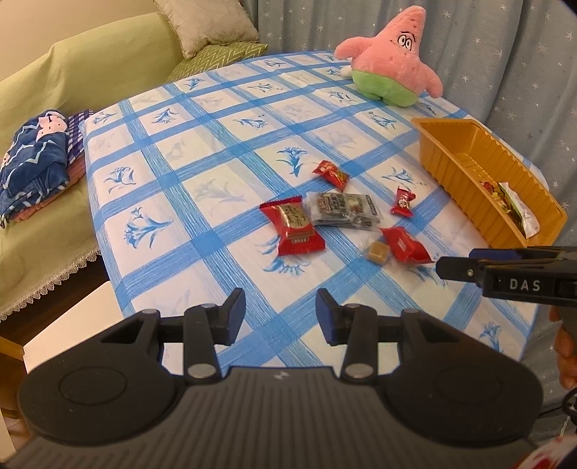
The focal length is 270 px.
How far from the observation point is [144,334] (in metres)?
0.074

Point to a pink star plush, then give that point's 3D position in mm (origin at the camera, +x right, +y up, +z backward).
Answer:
(393, 78), at (229, 305, -449)

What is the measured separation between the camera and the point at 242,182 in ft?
1.110

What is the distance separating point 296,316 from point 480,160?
0.468 meters

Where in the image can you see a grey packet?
[343,209]

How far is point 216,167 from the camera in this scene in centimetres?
35.5

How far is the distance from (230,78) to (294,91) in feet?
0.536

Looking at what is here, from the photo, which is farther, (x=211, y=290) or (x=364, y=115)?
(x=364, y=115)

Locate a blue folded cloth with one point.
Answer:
(32, 159)

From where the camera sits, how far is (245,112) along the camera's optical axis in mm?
454

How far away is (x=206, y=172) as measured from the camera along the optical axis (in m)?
0.347

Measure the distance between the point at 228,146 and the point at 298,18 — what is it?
98.6cm

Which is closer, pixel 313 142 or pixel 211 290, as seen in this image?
pixel 211 290

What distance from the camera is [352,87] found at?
0.565 m

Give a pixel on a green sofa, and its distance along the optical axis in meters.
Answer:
(72, 90), 0.833 meters

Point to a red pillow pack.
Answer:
(406, 244)

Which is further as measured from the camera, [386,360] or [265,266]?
[265,266]

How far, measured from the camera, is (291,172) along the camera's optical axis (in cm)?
35.5

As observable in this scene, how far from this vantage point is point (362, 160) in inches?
15.22

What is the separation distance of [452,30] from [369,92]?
0.469m

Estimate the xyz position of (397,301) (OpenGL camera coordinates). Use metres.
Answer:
(0.118, -0.074, -0.247)

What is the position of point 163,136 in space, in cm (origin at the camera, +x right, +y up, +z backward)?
(-19.5, 15.3, -39.9)

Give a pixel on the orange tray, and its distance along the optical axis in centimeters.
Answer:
(451, 144), 40.8 centimeters
